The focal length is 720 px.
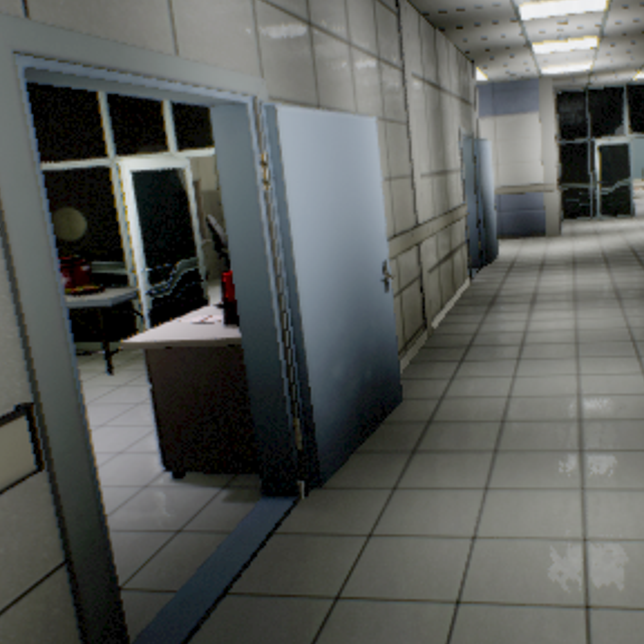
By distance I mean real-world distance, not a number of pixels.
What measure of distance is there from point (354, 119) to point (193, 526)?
2.55 m

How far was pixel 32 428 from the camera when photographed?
208 centimetres

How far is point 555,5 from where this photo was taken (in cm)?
739

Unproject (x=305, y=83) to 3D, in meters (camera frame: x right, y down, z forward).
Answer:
(-0.07, -1.40, 4.24)

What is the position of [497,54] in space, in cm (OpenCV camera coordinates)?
(273, -412, 1063)

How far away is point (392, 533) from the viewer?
342 cm

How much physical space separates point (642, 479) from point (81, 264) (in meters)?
6.00

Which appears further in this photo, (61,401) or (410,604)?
(410,604)

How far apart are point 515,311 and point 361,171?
393cm

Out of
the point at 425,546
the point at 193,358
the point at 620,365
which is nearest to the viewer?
the point at 425,546

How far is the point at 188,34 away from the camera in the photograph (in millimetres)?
3024

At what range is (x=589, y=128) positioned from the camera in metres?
17.0

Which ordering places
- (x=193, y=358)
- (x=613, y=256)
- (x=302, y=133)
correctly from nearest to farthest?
1. (x=302, y=133)
2. (x=193, y=358)
3. (x=613, y=256)

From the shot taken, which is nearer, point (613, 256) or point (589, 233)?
point (613, 256)

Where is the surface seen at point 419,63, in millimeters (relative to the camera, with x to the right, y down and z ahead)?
(1056, -2722, 7402)

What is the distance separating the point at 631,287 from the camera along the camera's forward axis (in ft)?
27.9

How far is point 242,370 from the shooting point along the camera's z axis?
13.5 feet

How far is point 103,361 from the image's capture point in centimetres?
787

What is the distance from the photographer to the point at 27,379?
2150 mm

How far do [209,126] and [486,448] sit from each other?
188 inches

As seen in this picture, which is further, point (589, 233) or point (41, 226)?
point (589, 233)

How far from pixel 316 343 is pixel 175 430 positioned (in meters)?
1.04

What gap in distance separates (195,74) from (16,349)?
1441mm
